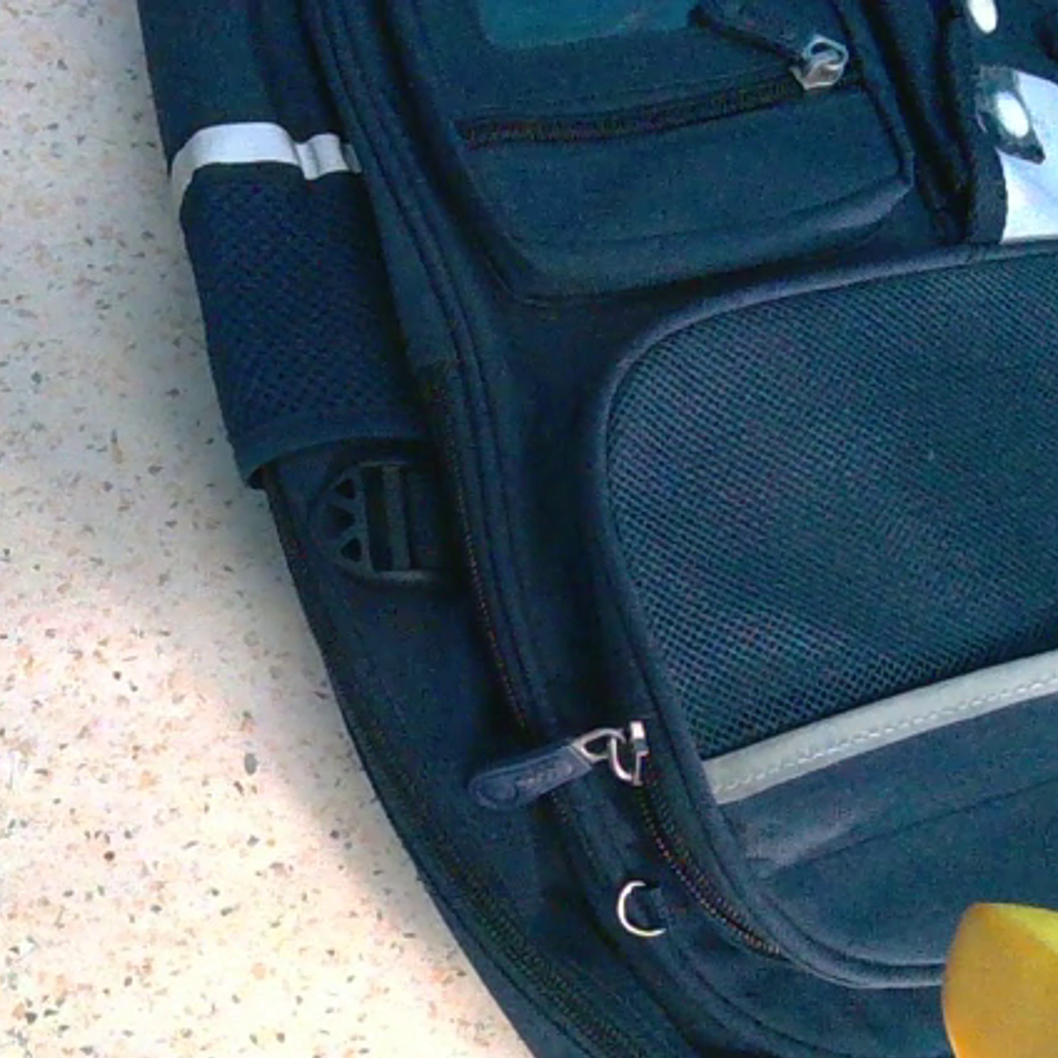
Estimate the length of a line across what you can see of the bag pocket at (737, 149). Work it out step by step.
Actual size ≈ 12.1 cm
Edge pixels: (432, 149), (909, 149)
Apparent size = 909 - 432 = 477 px
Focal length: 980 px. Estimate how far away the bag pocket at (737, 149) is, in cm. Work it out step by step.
Distance = focal length × actual size / apparent size = 980 × 12.1 / 477 = 24.9 cm
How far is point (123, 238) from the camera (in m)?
0.281
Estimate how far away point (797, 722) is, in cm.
20.9
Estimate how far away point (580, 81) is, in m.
0.238
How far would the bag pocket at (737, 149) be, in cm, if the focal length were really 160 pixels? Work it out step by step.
Distance = focal length × actual size / apparent size = 160 × 12.1 / 477 = 4.1 cm
